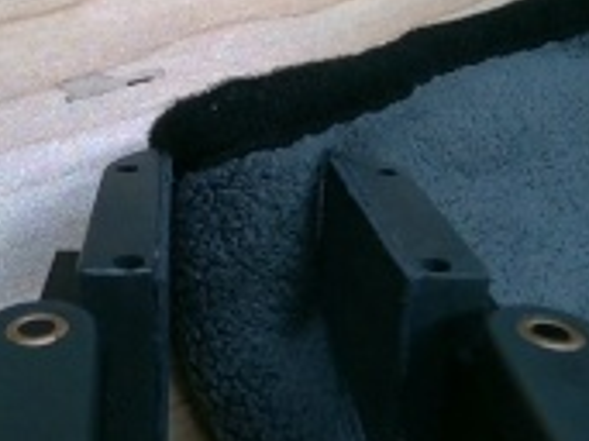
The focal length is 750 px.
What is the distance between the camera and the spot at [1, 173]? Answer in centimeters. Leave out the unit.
10.9

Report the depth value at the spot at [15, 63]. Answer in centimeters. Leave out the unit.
11.9

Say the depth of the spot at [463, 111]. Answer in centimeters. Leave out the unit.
13.9

